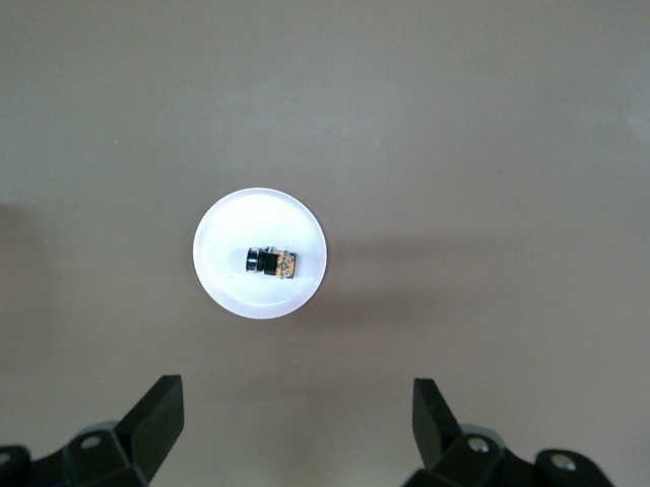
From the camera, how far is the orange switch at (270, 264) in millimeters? 538
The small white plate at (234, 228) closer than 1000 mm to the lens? Yes.
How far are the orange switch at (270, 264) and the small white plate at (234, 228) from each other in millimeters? 77
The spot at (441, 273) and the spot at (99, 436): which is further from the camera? spot at (441, 273)
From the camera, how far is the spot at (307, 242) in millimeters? 560
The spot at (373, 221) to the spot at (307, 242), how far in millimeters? 98
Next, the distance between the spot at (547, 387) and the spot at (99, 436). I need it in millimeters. 644
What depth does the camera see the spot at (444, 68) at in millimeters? 526
